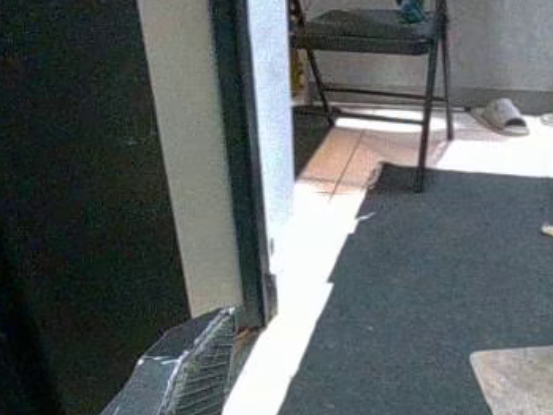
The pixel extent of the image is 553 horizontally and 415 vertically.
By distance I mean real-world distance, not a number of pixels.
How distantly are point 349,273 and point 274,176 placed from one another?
266 mm

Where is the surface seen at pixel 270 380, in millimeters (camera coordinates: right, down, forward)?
(-9, 275, 1016)

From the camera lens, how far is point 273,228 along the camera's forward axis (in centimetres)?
115.1

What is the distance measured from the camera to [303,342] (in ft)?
3.578

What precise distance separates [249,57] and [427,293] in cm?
54.3

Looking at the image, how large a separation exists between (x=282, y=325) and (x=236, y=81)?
43.1cm

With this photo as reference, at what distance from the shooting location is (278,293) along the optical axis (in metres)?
1.225

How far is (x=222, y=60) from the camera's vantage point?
0.961 meters

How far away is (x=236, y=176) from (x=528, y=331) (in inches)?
22.06

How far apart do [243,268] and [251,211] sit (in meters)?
0.103

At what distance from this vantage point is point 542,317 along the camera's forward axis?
110.5 centimetres

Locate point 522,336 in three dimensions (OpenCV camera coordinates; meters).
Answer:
(0.421, 0.221, 1.063)

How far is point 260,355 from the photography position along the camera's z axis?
42.27 inches

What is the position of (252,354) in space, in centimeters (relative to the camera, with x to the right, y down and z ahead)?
(-3.8, 24.5, 107.5)

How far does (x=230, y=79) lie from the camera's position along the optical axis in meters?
0.974

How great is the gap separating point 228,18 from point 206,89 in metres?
0.105

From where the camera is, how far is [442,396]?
3.116 feet

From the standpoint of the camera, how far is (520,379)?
0.969m
